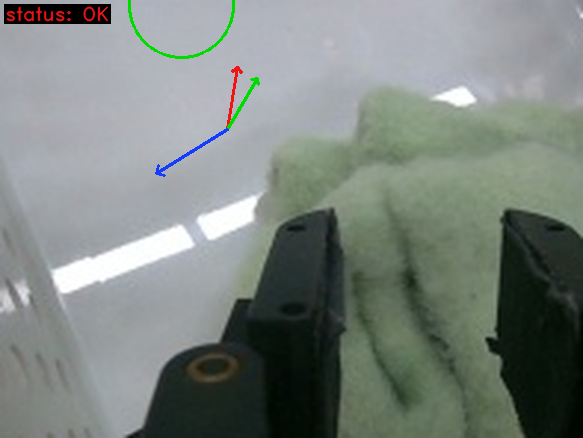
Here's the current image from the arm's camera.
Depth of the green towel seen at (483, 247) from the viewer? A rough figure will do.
10 centimetres, roughly.
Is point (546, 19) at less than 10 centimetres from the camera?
no
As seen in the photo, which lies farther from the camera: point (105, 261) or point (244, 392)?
Farther: point (105, 261)
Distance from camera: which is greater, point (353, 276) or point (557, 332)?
Farther: point (353, 276)
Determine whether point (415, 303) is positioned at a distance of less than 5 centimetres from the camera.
no
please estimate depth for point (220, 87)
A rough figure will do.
Maybe 19 centimetres.
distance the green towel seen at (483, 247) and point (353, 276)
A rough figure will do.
Approximately 2 centimetres.
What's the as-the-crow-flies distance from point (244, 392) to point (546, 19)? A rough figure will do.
20 centimetres
